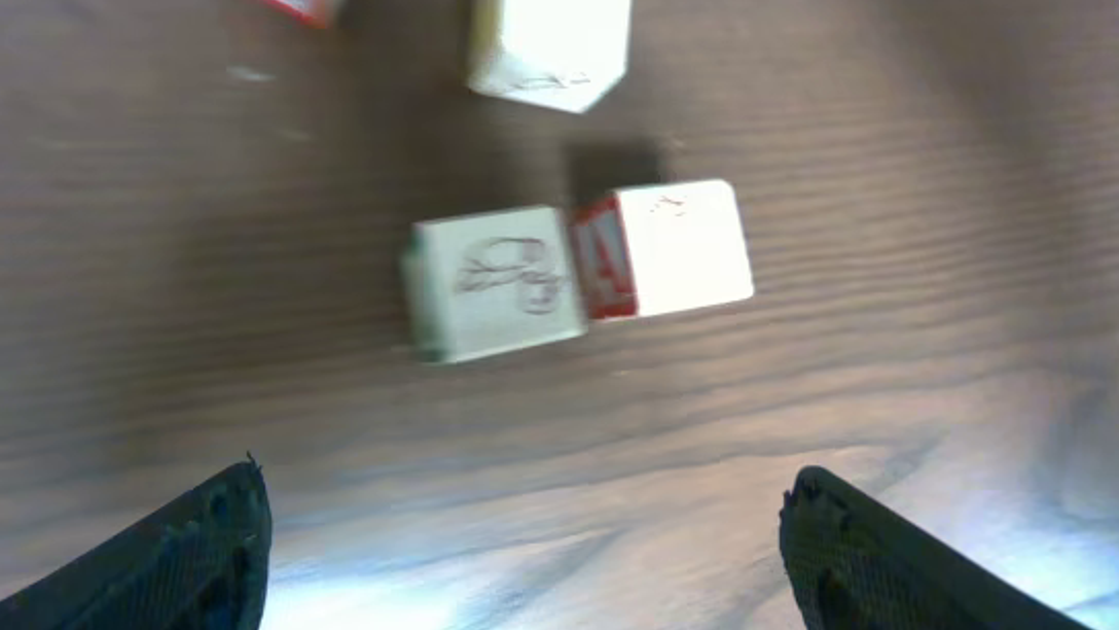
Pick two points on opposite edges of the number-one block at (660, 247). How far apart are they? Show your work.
Real span ≈ 3.0 cm
Edges: (650, 186), (671, 312)
Apparent span = sqrt((671 - 650)^2 + (312 - 186)^2) = 128 px
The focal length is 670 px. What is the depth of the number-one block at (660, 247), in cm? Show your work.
Depth = focal length * real span / apparent span = 670 * 3.0 / 128 = 15.7 cm
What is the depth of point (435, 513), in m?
0.160
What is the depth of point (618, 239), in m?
0.157
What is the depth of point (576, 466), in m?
0.172
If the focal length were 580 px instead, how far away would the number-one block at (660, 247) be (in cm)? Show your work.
Depth = focal length * real span / apparent span = 580 * 3.0 / 128 = 13.6 cm
